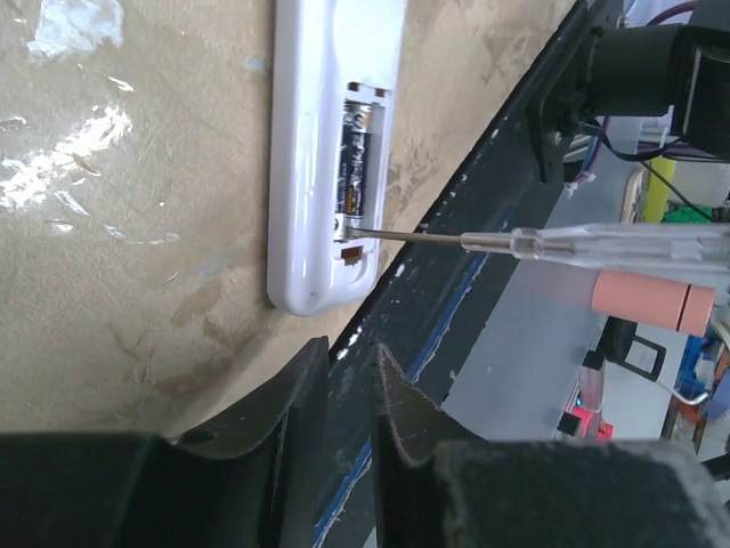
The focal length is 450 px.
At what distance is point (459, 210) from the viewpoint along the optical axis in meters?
0.25

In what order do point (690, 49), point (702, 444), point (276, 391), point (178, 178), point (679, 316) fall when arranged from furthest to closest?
point (702, 444)
point (679, 316)
point (690, 49)
point (178, 178)
point (276, 391)

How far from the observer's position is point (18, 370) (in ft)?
0.33

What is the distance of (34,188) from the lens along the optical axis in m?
0.10

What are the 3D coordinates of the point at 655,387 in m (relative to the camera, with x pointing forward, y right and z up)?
(2.058, 1.323, -0.514)

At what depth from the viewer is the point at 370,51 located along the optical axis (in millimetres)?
141

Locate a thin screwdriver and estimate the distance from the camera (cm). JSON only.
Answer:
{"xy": [549, 241], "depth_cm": 12.6}

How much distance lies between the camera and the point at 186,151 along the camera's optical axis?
0.12m

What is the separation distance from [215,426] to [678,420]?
2.74m

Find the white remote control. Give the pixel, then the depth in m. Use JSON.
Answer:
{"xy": [307, 137], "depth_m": 0.133}

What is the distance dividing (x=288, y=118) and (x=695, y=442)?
276.5 centimetres

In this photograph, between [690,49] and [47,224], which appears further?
[690,49]

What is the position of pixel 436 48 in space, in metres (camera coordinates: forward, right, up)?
(0.203, 0.029, 0.105)

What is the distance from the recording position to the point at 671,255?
10.5 cm

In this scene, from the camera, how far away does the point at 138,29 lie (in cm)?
10.5

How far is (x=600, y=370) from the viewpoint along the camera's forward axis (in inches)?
26.48

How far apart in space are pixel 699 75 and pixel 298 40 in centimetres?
28.3

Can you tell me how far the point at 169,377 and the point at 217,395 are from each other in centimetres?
2.1

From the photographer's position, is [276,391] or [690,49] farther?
[690,49]
